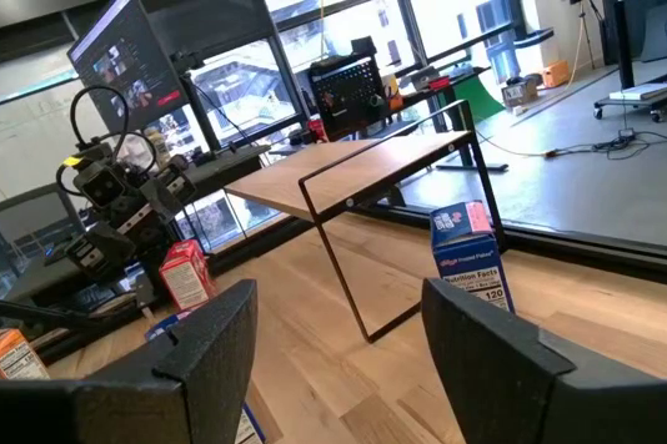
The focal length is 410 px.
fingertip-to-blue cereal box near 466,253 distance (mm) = 188
